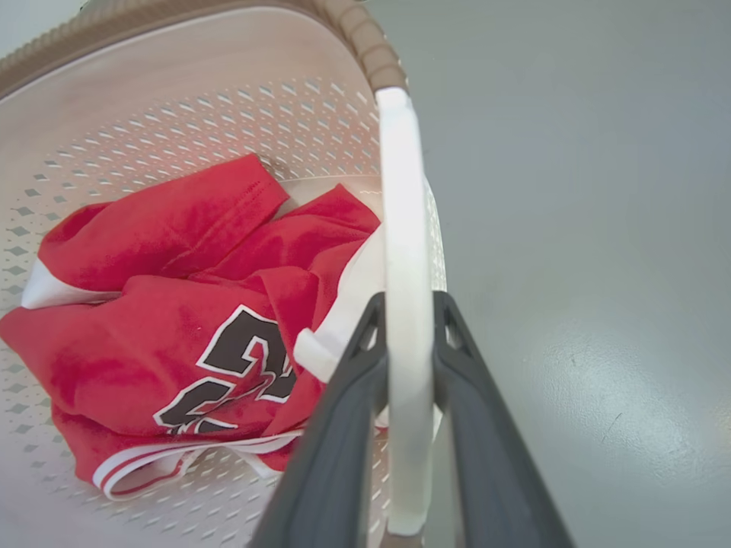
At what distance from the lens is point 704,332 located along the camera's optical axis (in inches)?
7.02

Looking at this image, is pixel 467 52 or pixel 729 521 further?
pixel 467 52

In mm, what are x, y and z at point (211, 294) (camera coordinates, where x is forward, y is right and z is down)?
(217, -86, 11)

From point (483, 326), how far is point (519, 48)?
0.179 m

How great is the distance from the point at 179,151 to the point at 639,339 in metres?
0.292

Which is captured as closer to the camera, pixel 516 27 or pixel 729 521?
pixel 729 521

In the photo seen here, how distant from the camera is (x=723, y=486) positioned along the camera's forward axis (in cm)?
16.8

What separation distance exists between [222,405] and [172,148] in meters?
0.159

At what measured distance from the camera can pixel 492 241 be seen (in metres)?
0.222

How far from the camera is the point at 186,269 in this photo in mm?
252

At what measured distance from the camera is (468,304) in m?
0.221

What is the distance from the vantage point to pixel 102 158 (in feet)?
0.791

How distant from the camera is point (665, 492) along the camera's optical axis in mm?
177

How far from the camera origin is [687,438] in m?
0.176

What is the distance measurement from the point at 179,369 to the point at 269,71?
15.8 cm

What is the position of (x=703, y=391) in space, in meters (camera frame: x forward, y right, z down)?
(0.176, 0.175, 0.061)

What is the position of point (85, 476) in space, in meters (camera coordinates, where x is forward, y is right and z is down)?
(0.212, -0.154, 0.111)

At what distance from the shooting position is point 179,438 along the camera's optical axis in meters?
0.218

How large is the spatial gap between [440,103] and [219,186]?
0.154m

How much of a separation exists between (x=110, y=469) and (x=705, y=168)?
1.192ft

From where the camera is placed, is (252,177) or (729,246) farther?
(252,177)
